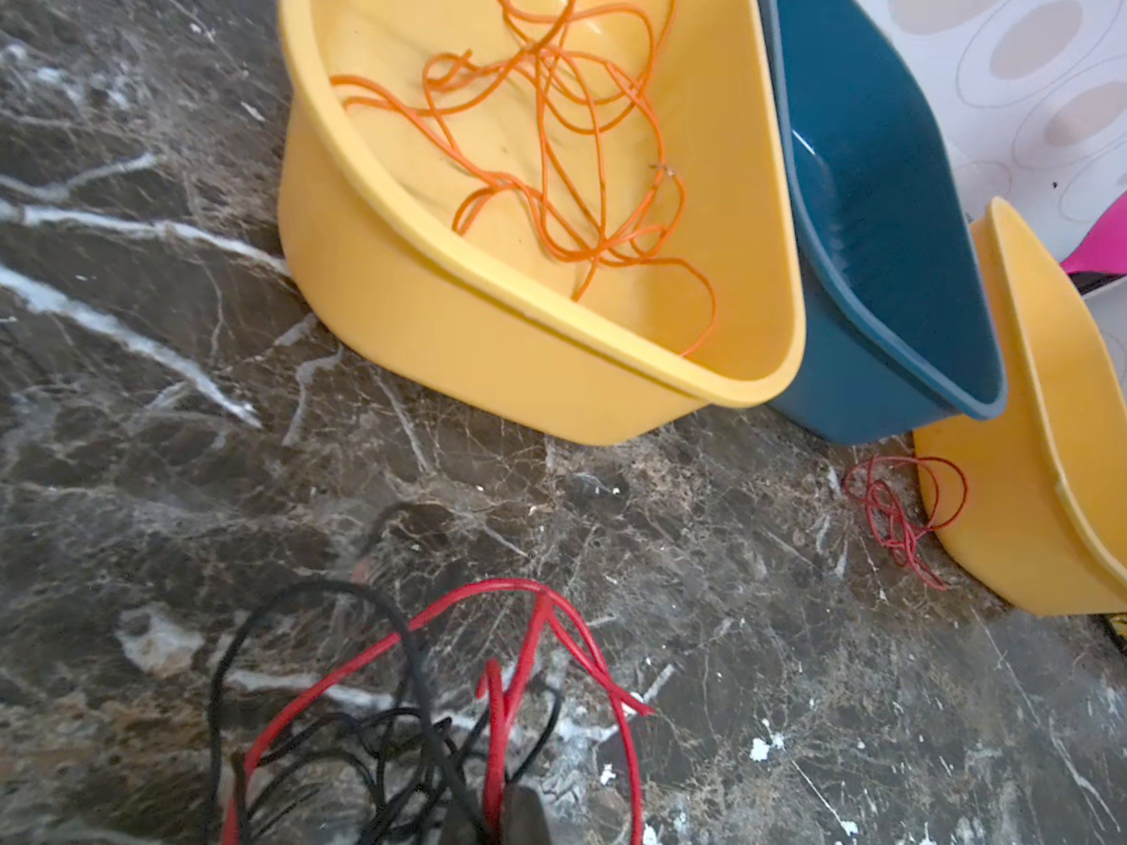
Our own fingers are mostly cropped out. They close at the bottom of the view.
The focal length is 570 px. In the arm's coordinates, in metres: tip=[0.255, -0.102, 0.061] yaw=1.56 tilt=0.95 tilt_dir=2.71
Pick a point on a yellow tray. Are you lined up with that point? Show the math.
Yellow tray: pixel (1057, 535)
Where the gripper would land if lowered straight down: (369, 800)
Offset right in the image ~ 0.327 m
Offset up in the image ~ 0.099 m
Image right, in the arm's axes = (cos(yaw), sin(yaw)) = (cos(1.56), sin(1.56)) = (0.011, 1.000)
Image up, in the arm's axes = (-sin(yaw), cos(yaw)) = (-1.000, 0.011)
Move = offset right * image right + offset up * image up = 0.327 * (0.011, 1.000) + 0.099 * (-1.000, 0.011) = (-0.095, 0.328) m
Target = tip + move = (0.255, -0.102) + (-0.095, 0.328) = (0.160, 0.226) m
Distance to move = sqrt((-0.095)**2 + 0.328**2) = 0.341 m
Lined up (within 0.02 m)? 0.341 >= 0.02, so no
